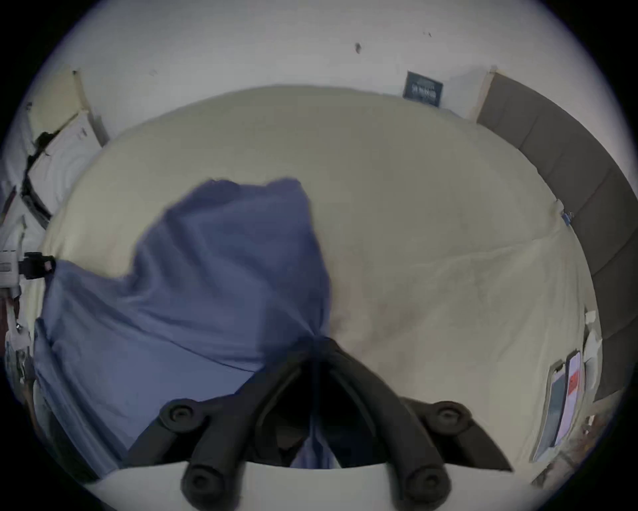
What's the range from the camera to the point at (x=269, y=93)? 25.8 centimeters.
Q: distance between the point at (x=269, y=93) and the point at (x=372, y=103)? 19.0 centimeters.
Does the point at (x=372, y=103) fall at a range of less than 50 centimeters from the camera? Yep.
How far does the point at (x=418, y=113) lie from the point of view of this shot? 26.7 centimeters.
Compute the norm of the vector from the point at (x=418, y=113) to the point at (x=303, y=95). 22.2 centimeters.
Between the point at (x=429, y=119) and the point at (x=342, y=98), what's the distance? 17.7 centimeters.
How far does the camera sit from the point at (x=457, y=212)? 22.3 centimeters.
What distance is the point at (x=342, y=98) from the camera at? 26.0 centimeters.
